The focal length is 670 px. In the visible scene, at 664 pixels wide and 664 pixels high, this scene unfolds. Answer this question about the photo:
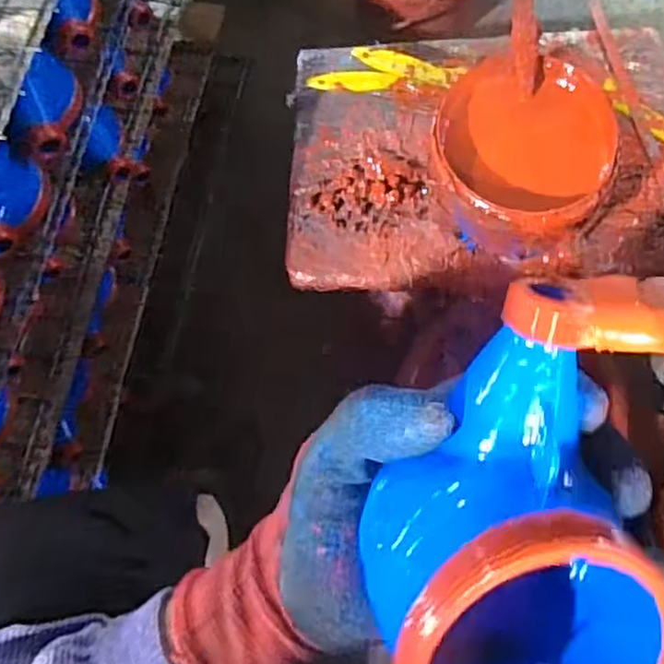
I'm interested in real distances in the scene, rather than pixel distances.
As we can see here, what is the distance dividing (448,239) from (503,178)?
0.091m

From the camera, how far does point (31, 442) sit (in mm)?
626

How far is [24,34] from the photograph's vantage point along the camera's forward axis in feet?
1.614

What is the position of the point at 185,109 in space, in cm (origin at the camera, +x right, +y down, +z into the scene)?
(-17.2, -27.7, 79.8)

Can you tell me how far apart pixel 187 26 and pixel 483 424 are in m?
0.757

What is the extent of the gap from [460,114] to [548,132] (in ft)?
0.243

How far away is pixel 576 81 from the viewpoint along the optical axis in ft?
1.588

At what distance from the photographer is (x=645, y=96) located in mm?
594

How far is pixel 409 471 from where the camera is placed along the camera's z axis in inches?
9.02

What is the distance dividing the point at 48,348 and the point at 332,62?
1.287ft

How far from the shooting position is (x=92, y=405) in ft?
2.350

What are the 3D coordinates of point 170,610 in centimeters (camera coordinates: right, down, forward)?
(-5.6, 9.6, 28.9)

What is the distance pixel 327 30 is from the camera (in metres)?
0.900

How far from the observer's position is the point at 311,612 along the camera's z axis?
0.260 meters

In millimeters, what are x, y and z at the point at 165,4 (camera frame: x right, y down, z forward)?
(-186, -377, 728)

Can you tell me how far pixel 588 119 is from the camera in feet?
1.608

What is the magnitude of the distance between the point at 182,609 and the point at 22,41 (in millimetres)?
412
